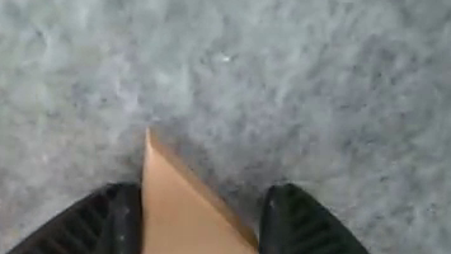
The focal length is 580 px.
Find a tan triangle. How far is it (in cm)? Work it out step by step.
Pixel: (182, 243)
Opposite edges: (143, 233), (257, 241)
Size in the image = sqrt((257 - 143)^2 + (241 - 233)^2) = 114 px
Real size ≈ 2.3 cm
Depth = focal length * real size / size in the image = 580 * 2.3 / 114 = 11.7 cm
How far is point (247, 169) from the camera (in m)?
0.117
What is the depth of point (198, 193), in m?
0.110
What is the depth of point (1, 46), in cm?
10.2
